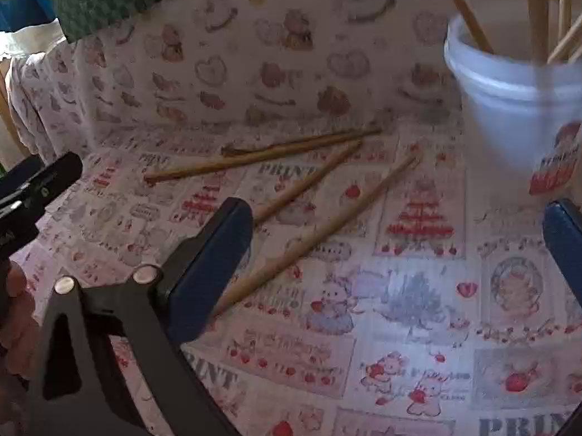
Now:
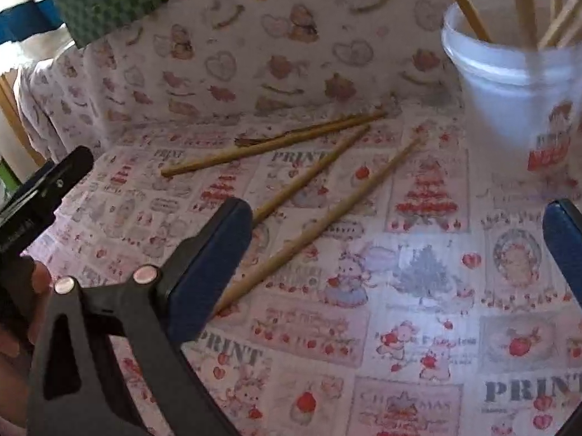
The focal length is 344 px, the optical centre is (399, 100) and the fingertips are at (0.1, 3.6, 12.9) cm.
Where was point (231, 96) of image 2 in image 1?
[221, 104]
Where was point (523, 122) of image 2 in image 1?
[528, 142]
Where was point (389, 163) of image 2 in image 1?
[381, 181]
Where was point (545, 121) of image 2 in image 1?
[551, 142]
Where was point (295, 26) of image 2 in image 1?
[289, 33]
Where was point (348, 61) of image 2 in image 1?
[343, 73]
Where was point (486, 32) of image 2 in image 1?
[491, 46]
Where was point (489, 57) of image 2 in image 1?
[494, 71]
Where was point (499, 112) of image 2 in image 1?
[502, 130]
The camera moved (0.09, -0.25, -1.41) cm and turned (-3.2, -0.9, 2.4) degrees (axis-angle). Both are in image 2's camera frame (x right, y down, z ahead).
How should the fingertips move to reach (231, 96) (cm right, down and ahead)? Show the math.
Match in image 1: (221, 104)
Lens distortion: too large to triangulate
Depth by eye ≈ 32.6 cm
Right of the camera ≈ -17.4 cm
Down from the camera ≈ -0.4 cm
Offset = (right, down, depth) - fingertips = (-17.4, -0.4, 32.6) - (0.1, 3.6, 12.9) = (-17.5, -4.0, 19.7) cm
Between the fingers? no
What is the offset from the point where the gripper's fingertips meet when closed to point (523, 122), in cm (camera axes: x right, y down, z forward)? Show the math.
Match in image 1: (528, 142)
Lens distortion: small
Corrected for the turn = (528, 142) rotated by (3.2, 0.9, -2.4) degrees = (535, 117)
Parallax in x = 535 - 523 = 12 px
Pixels from centre = 535 - 399 = 136 px
Depth = (focal length * move right - pixels from centre * move ahead) / parallax = (344 * 0.09 - 136 * (-1.41)) / 12 = (30.96 - (-191.76)) / 12 = 222.72 / 12 = 18.6 cm
Right of the camera ≈ 7.0 cm
Down from the camera ≈ 1.2 cm
Offset = (right, down, depth) - fingertips = (7.0, 1.2, 18.6) - (0.1, 3.6, 12.9) = (6.9, -2.4, 5.7) cm
Between the fingers? no
